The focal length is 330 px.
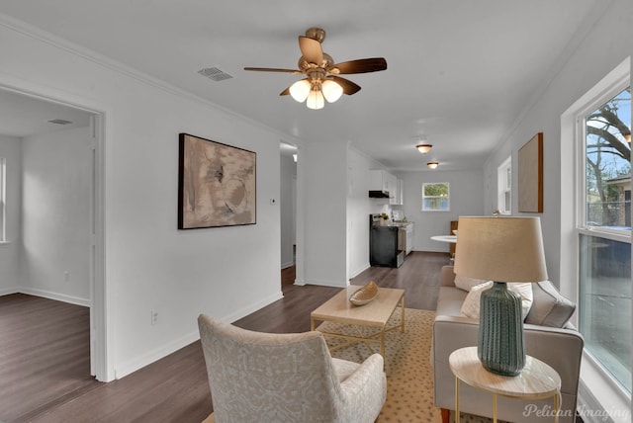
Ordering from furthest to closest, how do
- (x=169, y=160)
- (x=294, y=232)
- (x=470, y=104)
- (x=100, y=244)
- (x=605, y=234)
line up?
(x=294, y=232), (x=470, y=104), (x=169, y=160), (x=100, y=244), (x=605, y=234)

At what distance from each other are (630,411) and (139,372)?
10.6 feet

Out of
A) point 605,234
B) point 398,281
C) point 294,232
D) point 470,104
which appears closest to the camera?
point 605,234

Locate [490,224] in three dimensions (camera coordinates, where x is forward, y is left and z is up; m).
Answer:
(1.60, -0.84, -0.06)

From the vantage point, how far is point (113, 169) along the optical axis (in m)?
2.61

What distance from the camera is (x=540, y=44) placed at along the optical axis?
2.33 meters

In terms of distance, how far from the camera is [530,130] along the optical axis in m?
3.57

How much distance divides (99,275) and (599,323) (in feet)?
11.9

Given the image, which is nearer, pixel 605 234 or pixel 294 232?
pixel 605 234

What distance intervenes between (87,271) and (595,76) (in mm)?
5780

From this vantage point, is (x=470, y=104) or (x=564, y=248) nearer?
(x=564, y=248)

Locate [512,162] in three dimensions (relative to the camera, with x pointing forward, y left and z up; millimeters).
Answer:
(4602, -2742, 684)

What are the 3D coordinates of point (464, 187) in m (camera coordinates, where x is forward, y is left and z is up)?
(9.66, -4.33, 0.71)

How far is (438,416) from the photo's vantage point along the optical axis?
6.96ft

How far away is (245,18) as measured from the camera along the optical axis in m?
2.01

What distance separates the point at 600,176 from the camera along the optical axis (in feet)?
7.29

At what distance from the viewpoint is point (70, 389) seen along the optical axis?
2461 millimetres

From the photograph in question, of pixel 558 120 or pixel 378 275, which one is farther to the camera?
pixel 378 275

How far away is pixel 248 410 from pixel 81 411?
1635 mm

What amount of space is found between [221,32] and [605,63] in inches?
91.1

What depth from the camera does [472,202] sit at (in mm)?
9625

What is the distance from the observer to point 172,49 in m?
2.40

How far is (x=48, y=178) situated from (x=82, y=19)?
3907 millimetres
